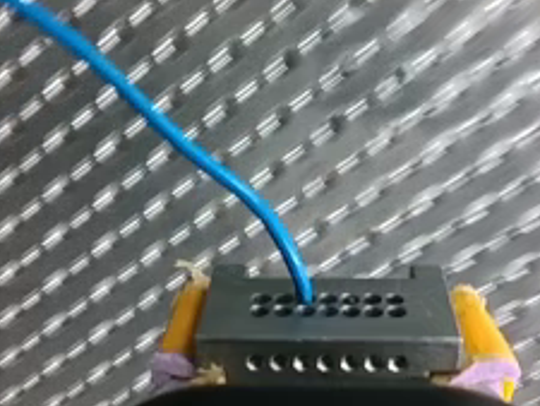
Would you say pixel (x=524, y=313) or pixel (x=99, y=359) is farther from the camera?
pixel (x=99, y=359)

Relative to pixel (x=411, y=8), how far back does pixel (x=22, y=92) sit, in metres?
0.035m

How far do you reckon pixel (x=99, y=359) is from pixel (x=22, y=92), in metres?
0.110m

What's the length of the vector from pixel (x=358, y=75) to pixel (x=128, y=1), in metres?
0.080m

